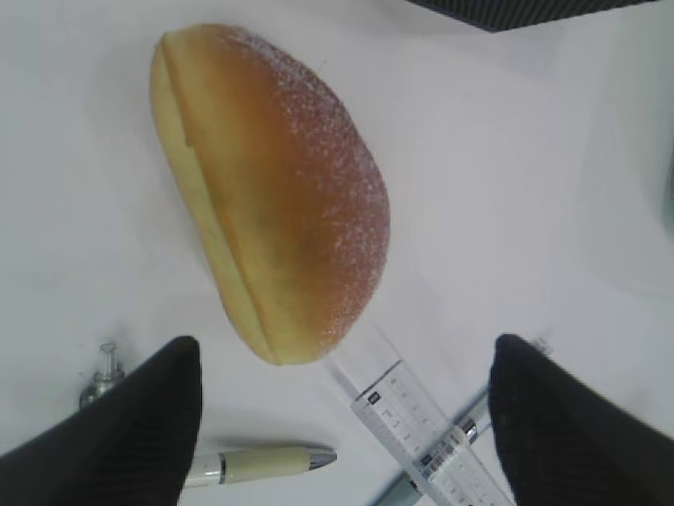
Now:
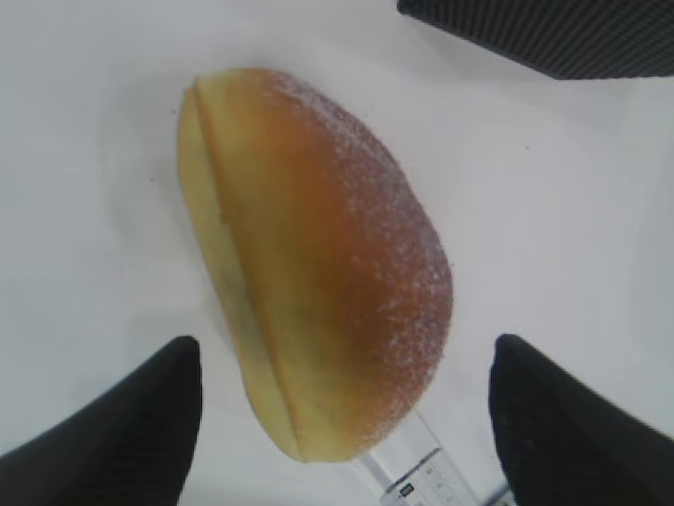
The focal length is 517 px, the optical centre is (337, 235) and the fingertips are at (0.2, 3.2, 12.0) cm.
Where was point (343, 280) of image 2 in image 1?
[290, 190]
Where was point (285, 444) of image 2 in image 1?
[257, 344]
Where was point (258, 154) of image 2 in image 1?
[214, 89]
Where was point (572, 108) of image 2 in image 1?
[507, 55]
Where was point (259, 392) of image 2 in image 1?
[230, 295]
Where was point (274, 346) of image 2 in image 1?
[238, 250]
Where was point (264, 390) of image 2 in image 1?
[234, 292]
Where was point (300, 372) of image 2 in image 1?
[262, 272]
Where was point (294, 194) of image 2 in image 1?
[244, 119]
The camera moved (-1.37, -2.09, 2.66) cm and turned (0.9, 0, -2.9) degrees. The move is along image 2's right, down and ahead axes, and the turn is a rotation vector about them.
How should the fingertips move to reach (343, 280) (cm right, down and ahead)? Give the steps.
Match in image 1: (290, 190)
Lens distortion: small
Without the rotation = (290, 190) rotated by (-0.9, 0, 2.9) degrees = (292, 196)
Parallax in y = 196 − 280 = -84 px
Pixels from centre = 196 − 235 = -39 px
Depth = (focal length × move down − pixels from centre × move ahead) / parallax = (517 × (-2.09) − (-39) × 2.66) / (-84) = (-1080.53 − (-103.74)) / (-84) = -976.79 / (-84) = 11.6 cm
Right of the camera = (x − centre x) × depth / focal length = (343 − 337) × 11.6 / 517 = 0.1 cm
Down from the camera = (y − centre y) × depth / focal length = (280 − 235) × 11.6 / 517 = 1.0 cm
Offset = (right, down, depth) − fingertips = (0.1, 1.0, 11.6) − (0.2, 3.2, 12.0) = (-0.1, -2.2, -0.4) cm
Between the fingers? no
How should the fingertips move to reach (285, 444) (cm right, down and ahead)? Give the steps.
Match in image 1: (257, 344)
Lens distortion: small
Without the rotation = (257, 344) rotated by (-0.9, 0, 2.9) degrees = (251, 348)
Parallax in y = 348 − 444 = -96 px
Pixels from centre = 348 − 235 = 113 px
Depth = (focal length × move down − pixels from centre × move ahead) / parallax = (517 × (-2.09) − 113 × 2.66) / (-96) = (-1080.53 − 300.58) / (-96) = -1381.11 / (-96) = 14.4 cm
Right of the camera = (x − centre x) × depth / focal length = (285 − 337) × 14.4 / 517 = -1.4 cm
Down from the camera = (y − centre y) × depth / focal length = (444 − 235) × 14.4 / 517 = 5.8 cm
Offset = (right, down, depth) − fingertips = (-1.4, 5.8, 14.4) − (0.2, 3.2, 12.0) = (-1.6, 2.6, 2.4) cm
Between the fingers? no
